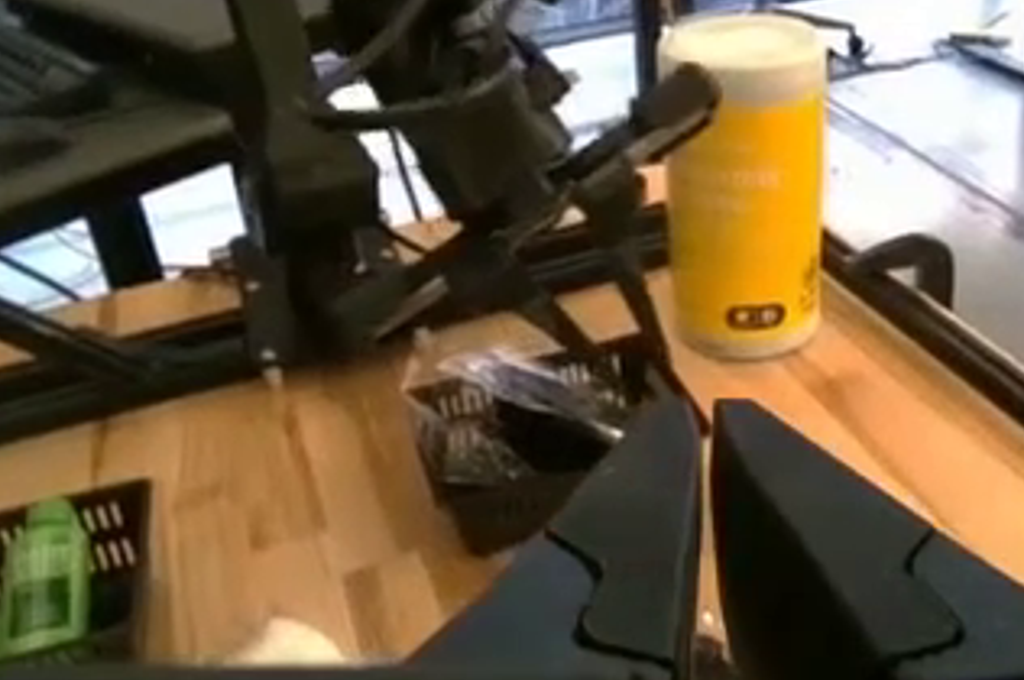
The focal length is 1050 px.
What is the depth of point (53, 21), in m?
1.221
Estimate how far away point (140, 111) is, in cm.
104.3
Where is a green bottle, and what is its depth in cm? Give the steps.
Pixel: (46, 600)
Endpoints: (4, 578), (89, 578)
Span in pixels = 89 - 4 = 85 px
Real span: about 3.9 cm
Distance from the camera = focal length * real span / span in pixels = 1050 * 3.9 / 85 = 48.2 cm
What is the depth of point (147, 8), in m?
1.128
